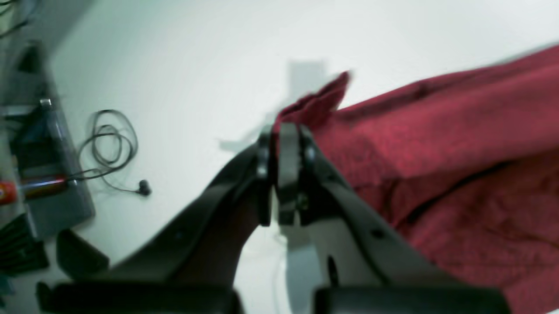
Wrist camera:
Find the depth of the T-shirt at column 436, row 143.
17.6 centimeters, roughly.
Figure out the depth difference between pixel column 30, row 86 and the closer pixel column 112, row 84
By about 6.6 centimeters.
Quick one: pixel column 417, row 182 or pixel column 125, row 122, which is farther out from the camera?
It would be pixel column 125, row 122.
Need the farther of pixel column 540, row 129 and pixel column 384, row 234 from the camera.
That's pixel column 540, row 129.
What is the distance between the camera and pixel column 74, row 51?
38.2 centimeters from the camera.
